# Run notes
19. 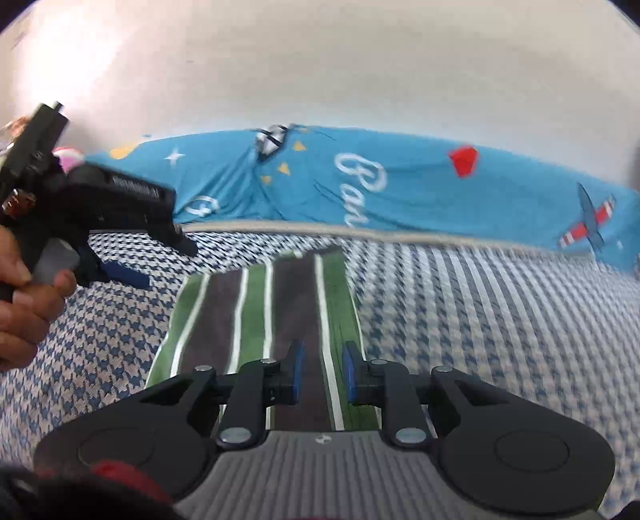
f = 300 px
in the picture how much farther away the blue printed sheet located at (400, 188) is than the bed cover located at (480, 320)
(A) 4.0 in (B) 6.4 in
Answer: (B)
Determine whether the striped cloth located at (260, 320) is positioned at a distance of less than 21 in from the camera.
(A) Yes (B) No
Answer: (A)
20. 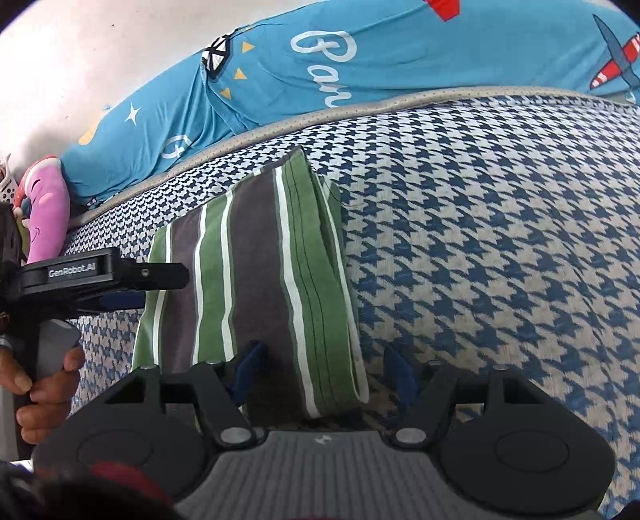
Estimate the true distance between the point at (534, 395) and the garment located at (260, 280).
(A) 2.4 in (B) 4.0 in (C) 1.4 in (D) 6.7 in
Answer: (D)
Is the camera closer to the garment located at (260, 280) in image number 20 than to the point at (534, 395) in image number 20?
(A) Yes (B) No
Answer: (B)
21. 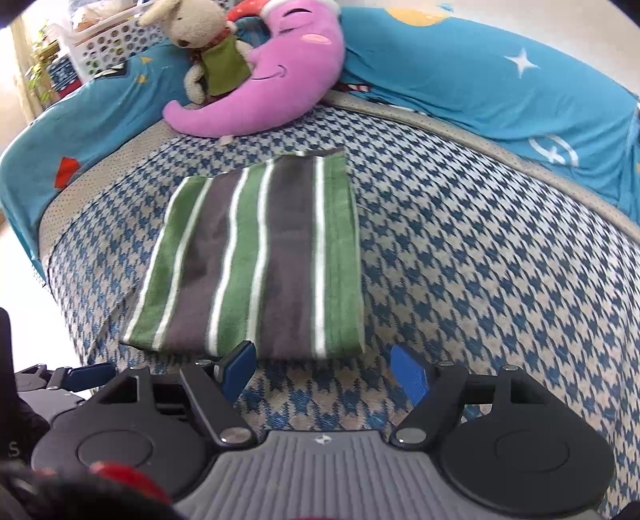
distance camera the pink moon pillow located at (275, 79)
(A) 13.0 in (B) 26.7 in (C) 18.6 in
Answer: (A)
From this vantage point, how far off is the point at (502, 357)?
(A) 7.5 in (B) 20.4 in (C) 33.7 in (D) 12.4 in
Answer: (A)
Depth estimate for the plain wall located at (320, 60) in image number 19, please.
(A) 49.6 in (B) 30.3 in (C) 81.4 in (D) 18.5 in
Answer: (D)
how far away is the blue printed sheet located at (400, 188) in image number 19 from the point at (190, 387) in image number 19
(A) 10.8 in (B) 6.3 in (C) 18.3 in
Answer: (C)
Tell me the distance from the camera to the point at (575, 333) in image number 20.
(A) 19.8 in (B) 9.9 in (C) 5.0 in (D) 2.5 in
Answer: (C)
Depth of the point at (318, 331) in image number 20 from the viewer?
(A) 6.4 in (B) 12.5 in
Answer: (A)
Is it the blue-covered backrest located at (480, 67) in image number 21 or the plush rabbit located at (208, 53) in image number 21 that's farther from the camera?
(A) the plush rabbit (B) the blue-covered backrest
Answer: (A)
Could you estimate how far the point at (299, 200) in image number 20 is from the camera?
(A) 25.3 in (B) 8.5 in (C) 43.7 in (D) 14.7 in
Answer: (B)
